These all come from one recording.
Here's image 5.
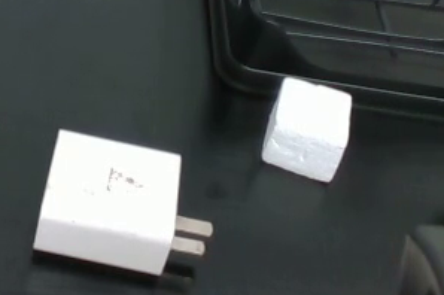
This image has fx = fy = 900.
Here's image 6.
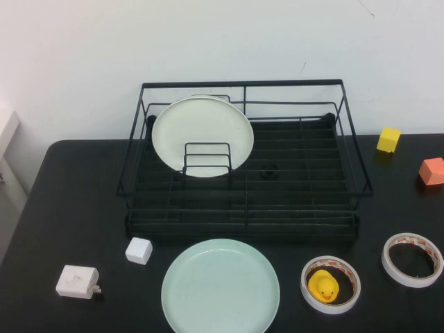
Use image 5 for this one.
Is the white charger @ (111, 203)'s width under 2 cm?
no

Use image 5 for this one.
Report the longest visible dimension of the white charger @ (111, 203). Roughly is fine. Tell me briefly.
Probably 7 cm.

